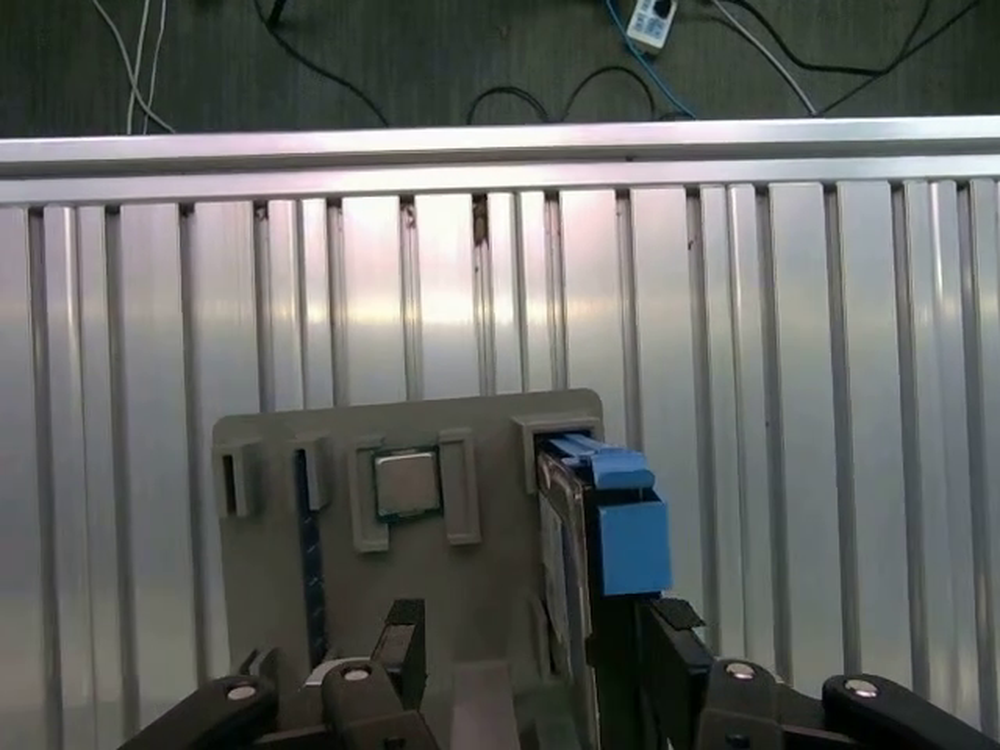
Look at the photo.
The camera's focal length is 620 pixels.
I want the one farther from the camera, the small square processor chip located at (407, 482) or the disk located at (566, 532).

The small square processor chip, it's more distant.

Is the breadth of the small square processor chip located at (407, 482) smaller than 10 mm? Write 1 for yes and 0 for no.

0

